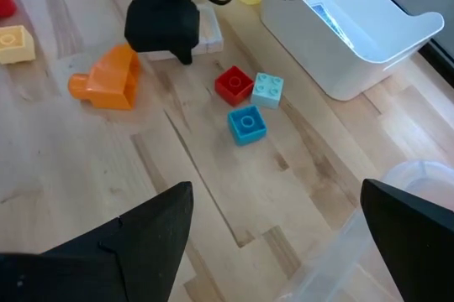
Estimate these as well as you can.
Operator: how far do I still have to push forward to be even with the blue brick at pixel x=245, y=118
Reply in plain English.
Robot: Measured along the approach axis, the fingertips are short of the blue brick at pixel x=245, y=118 by 7.2 inches.
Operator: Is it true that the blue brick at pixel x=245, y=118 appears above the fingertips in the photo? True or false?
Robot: True.
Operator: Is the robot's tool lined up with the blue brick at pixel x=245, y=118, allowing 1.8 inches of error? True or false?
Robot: True.
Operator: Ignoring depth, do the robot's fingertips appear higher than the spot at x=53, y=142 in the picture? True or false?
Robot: False.
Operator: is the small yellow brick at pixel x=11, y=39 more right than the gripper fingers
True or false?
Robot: False.
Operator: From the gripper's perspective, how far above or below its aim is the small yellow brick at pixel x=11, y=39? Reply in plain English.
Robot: On the wrist cam picture, the small yellow brick at pixel x=11, y=39 is away from where the fingers aim, vertically, by 2.5 inches up.
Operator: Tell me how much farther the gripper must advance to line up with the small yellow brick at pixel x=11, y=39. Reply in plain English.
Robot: Measured along the approach axis, the fingertips are short of the small yellow brick at pixel x=11, y=39 by 8.5 inches.
